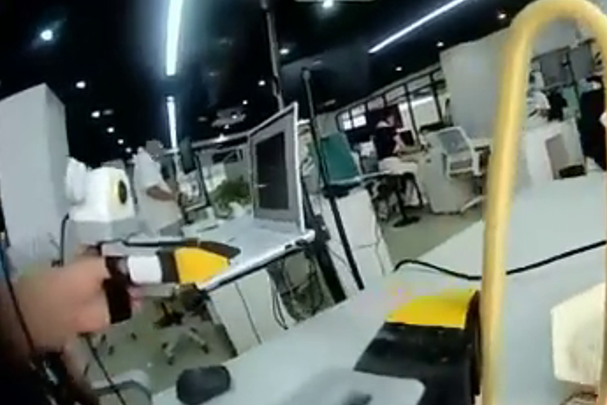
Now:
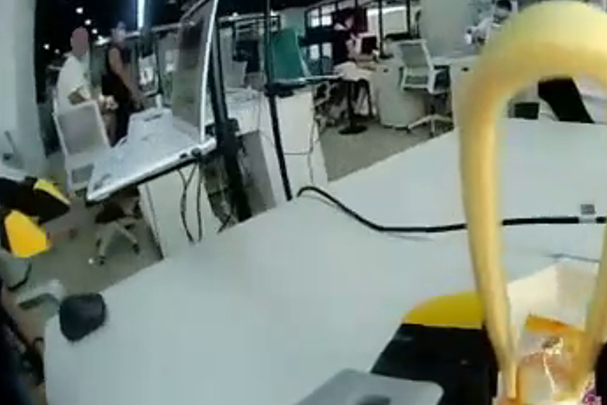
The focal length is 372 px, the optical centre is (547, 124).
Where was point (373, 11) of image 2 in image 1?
[404, 106]
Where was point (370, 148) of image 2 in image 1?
[428, 235]
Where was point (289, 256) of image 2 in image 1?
hidden
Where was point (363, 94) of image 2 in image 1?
[410, 186]
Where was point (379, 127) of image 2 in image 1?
[431, 215]
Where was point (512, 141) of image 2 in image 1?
[571, 196]
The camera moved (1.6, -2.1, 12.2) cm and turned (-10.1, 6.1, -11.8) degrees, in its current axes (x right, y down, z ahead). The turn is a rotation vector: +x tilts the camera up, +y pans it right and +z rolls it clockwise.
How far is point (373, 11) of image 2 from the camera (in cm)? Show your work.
Match in image 1: (404, 106)
Lens distortion: too large to triangulate
Depth: about 521.0 cm
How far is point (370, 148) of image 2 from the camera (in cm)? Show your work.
Match in image 1: (428, 235)
Lens distortion: too large to triangulate
Depth: about 314.1 cm
